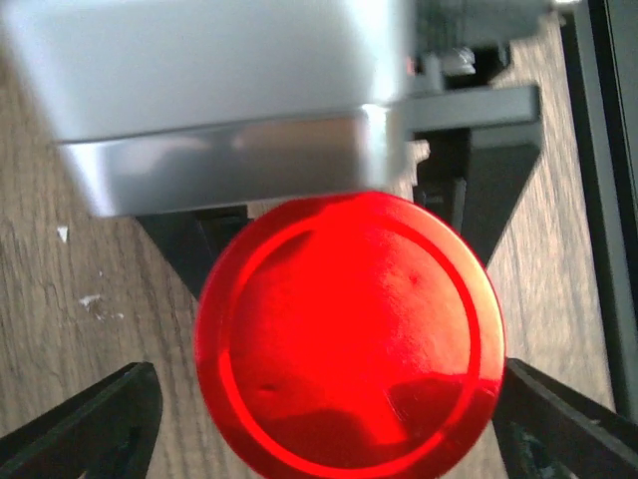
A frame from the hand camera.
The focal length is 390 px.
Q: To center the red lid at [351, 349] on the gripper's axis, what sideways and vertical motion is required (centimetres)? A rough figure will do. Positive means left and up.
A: (-1, 2)
